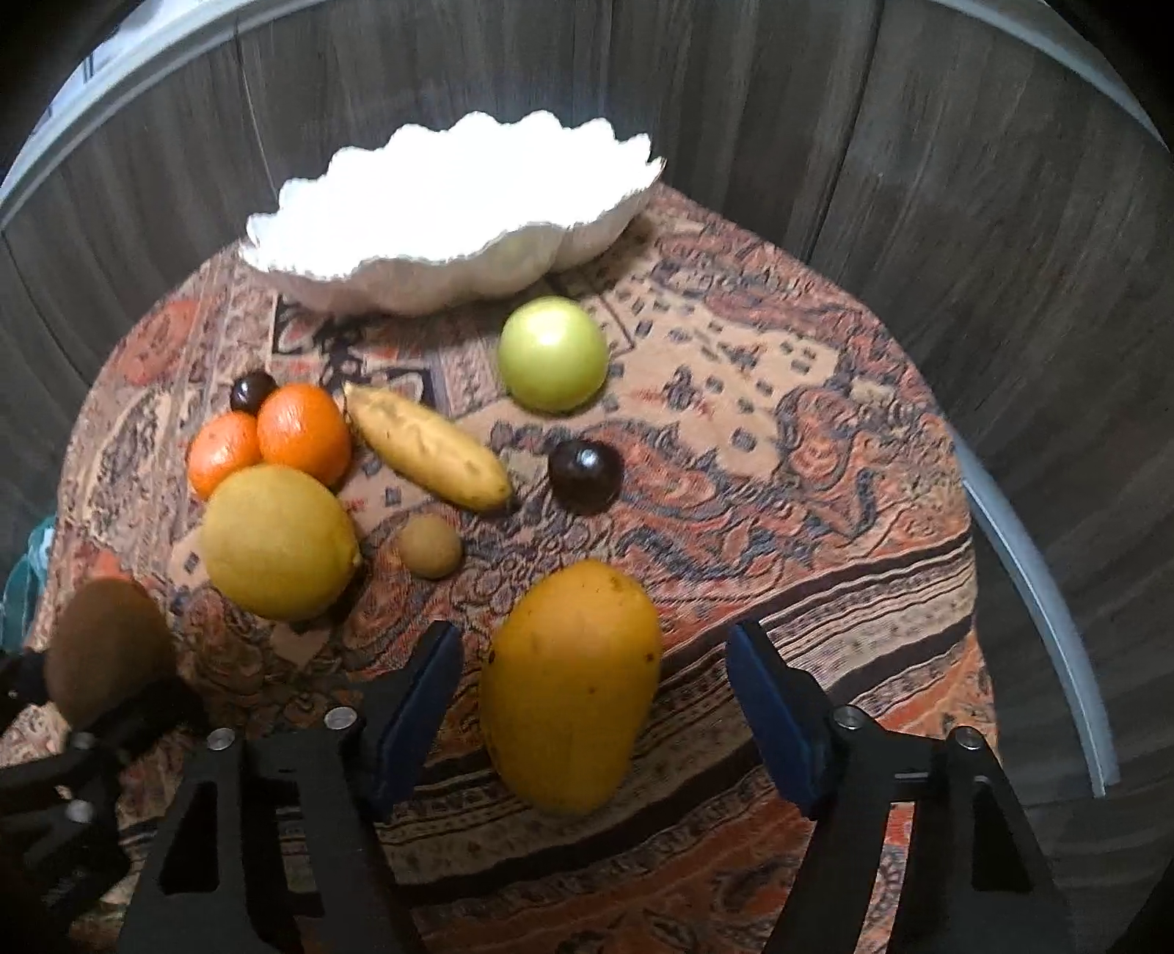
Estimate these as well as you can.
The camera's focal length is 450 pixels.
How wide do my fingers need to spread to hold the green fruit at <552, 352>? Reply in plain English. The width of the green fruit at <552, 352> is 4.5 centimeters.
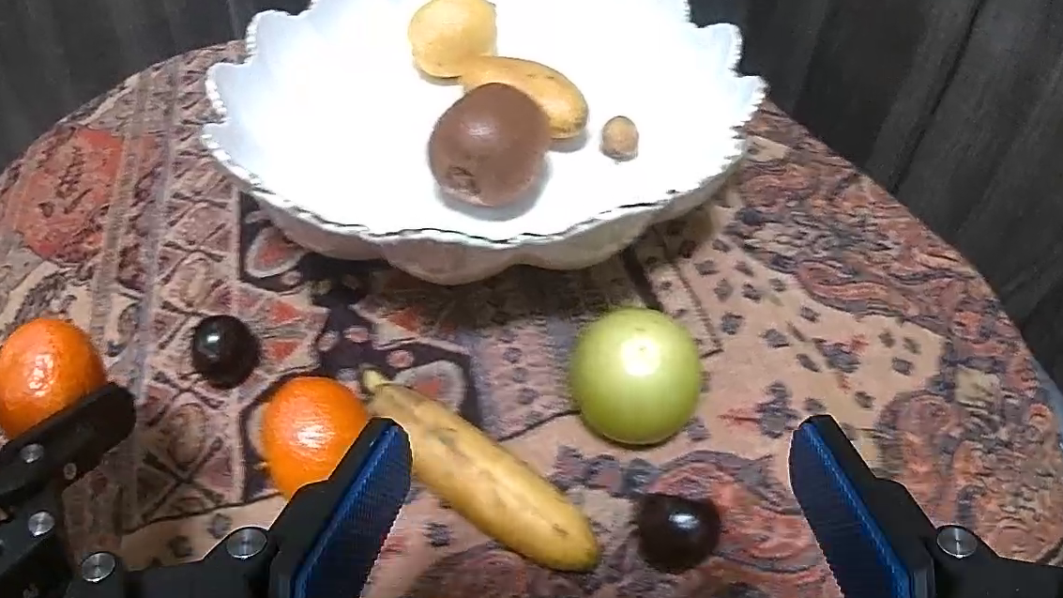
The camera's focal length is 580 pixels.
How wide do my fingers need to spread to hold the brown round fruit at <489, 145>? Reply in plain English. The width of the brown round fruit at <489, 145> is 5.2 centimeters.
